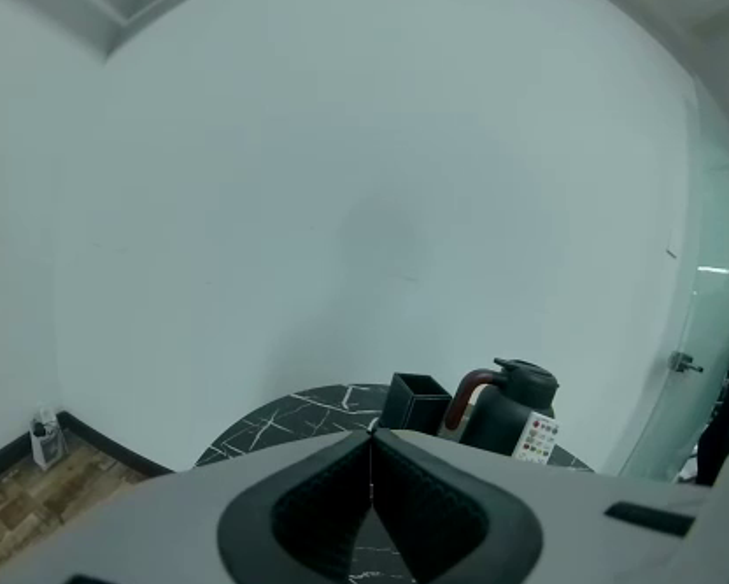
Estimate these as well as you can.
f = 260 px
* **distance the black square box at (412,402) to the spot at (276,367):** 0.44 m
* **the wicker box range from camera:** not in this picture
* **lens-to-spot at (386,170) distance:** 0.65 m
